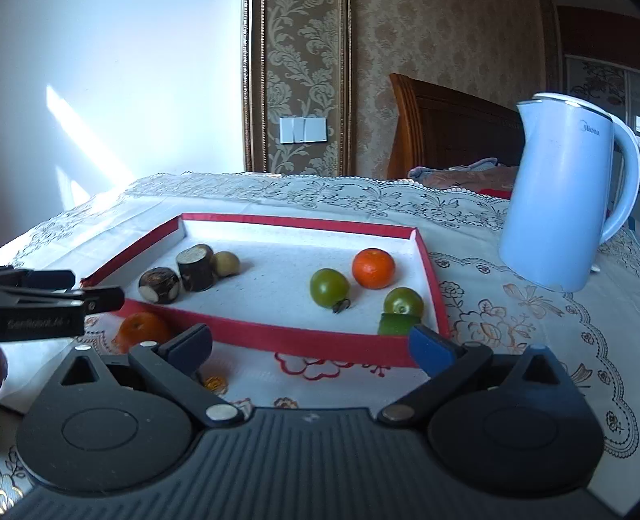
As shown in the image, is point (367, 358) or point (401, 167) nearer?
point (367, 358)

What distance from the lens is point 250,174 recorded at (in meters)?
0.711

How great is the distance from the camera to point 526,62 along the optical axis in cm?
151.5

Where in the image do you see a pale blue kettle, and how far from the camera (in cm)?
(561, 190), 25.6 cm

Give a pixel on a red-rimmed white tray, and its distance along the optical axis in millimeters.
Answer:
[303,340], 201 millimeters

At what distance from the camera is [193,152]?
895 millimetres

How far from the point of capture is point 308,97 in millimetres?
933

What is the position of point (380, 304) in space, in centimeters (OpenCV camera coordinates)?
(5.5, 4.0, 26.9)

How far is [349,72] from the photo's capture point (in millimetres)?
953

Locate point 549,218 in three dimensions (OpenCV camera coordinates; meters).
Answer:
(0.269, -0.046, 0.276)

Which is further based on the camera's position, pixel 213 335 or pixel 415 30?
pixel 415 30

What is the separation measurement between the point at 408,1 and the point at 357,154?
823mm

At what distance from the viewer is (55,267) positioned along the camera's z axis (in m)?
0.308

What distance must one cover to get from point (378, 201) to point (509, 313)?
348 millimetres

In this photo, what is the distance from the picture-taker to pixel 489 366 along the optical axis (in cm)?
7.7

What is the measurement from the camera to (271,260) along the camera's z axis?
13.24 inches

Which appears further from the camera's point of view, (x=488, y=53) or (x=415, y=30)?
(x=488, y=53)

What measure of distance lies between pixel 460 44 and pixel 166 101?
147.0cm

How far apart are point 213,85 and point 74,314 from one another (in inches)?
36.55
